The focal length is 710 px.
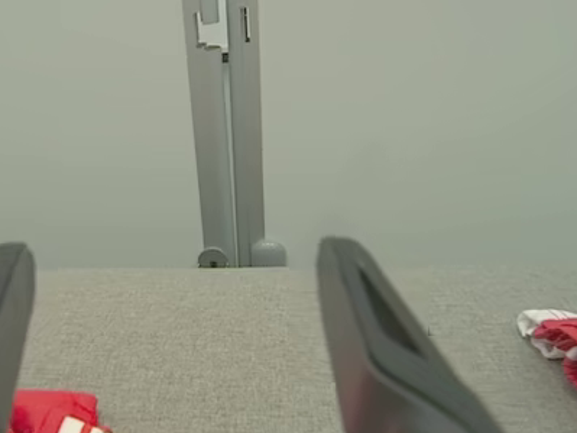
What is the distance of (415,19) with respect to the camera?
28.90 inches

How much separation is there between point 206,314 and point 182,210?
378 millimetres

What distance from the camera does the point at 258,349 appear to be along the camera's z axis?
394 millimetres

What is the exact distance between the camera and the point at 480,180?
2.618 ft

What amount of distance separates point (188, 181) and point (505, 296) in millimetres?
412

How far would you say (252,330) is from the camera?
0.413 m

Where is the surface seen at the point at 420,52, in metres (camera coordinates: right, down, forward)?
(0.128, -0.163, 0.746)

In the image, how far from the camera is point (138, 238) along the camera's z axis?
31.97 inches

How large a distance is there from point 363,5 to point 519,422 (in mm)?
487

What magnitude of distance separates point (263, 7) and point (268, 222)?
0.776 feet

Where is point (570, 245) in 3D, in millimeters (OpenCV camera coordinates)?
(294, 31, 827)

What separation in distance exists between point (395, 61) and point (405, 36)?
2.6 cm

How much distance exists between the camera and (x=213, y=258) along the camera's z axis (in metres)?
0.822

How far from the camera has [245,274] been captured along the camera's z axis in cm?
50.9

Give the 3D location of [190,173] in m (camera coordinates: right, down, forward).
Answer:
(-0.109, -0.048, 0.784)

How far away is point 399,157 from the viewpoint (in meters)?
0.788

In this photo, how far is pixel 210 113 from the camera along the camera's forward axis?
76.1 cm

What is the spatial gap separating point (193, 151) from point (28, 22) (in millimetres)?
224
